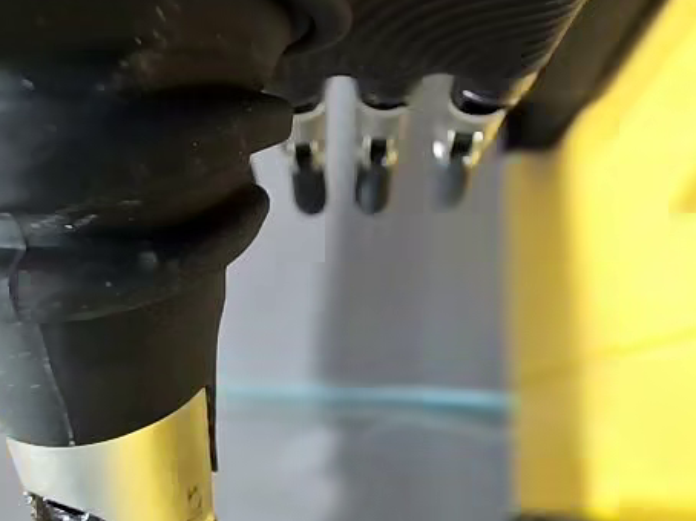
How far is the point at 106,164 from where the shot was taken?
0.05 meters

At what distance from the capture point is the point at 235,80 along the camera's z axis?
59mm

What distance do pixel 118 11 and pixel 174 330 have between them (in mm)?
39

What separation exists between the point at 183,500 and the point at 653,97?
23.8cm

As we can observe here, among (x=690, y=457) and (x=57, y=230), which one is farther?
(x=690, y=457)

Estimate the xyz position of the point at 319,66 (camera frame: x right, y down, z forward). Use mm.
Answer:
(-6, -41, 98)

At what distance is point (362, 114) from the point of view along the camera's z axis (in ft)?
0.49

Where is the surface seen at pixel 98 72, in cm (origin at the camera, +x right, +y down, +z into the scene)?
(-2.5, -1.9, 4.5)

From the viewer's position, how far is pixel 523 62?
94 mm

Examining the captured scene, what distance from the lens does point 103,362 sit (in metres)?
0.06

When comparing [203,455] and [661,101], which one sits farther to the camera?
[661,101]

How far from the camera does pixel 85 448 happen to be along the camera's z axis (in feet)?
0.21

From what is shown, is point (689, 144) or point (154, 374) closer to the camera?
point (154, 374)

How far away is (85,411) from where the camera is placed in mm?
62

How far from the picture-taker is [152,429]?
0.07 metres

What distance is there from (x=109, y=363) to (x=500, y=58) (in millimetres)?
89

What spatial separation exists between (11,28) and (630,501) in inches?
8.42

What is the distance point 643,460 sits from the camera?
0.17 meters

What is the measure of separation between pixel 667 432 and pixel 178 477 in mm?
171

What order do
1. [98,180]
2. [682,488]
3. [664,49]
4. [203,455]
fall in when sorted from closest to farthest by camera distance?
[98,180] < [203,455] < [682,488] < [664,49]

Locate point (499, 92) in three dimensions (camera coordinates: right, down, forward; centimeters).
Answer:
(3.4, -3.8, 10.9)

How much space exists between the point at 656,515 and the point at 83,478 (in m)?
0.17

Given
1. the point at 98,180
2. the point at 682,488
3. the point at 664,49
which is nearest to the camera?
the point at 98,180
